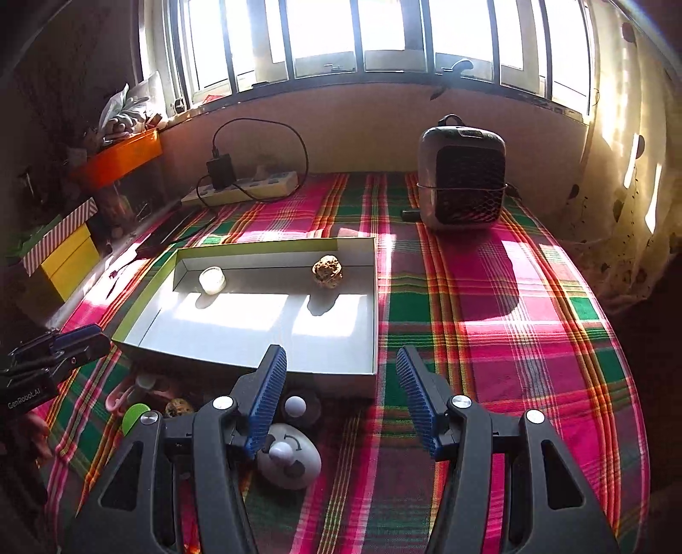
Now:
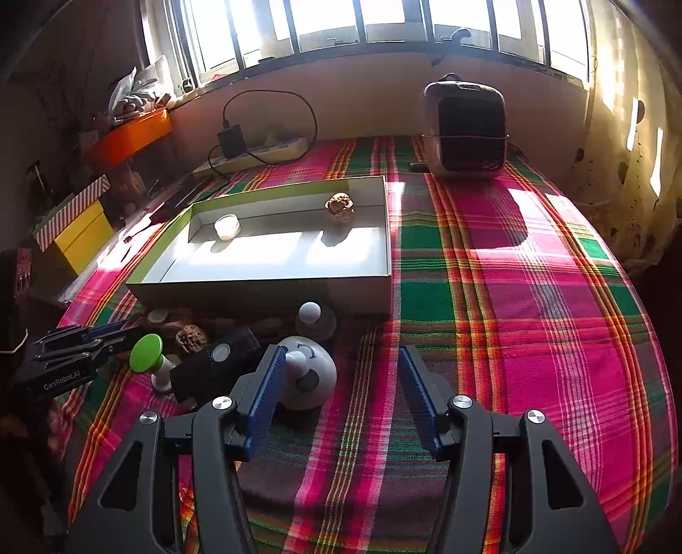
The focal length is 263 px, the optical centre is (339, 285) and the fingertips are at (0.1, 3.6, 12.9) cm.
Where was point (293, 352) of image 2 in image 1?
[281, 444]
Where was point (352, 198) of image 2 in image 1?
[340, 260]
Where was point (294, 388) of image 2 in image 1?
[282, 473]
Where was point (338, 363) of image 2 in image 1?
[322, 451]
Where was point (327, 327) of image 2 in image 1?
[312, 416]
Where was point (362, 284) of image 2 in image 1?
[346, 378]
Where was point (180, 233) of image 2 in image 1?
[166, 281]
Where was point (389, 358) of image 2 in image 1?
[371, 445]
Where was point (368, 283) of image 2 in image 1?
[353, 378]
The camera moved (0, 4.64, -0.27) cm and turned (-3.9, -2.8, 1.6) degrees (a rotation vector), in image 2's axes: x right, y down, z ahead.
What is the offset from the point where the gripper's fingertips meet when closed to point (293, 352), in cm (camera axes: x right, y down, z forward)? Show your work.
Same point in image 1: (281, 444)
Lens distortion: too large to triangulate
Depth by eye ≈ 13.7 cm
Right of the camera = (x - centre x) * depth / focal length = (293 - 339) * 13.7 / 263 = -2.4 cm
Down from the camera = (y - centre y) * depth / focal length = (352 - 285) * 13.7 / 263 = 3.5 cm
From the fingertips = (right, down, depth) - fingertips = (-2.4, 3.5, 13.7) - (0.1, 3.6, 12.9) = (-2.5, -0.1, 0.8) cm
Between the fingers? maybe
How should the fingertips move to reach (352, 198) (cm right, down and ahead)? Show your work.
Same point in image 1: (340, 260)
Lens distortion: too large to triangulate
Depth by eye ≈ 26.9 cm
Right of the camera ≈ 1.4 cm
Down from the camera ≈ -9.3 cm
From the fingertips = (right, down, depth) - fingertips = (1.4, -9.3, 26.9) - (0.1, 3.6, 12.9) = (1.3, -12.9, 14.0) cm
Between the fingers? no
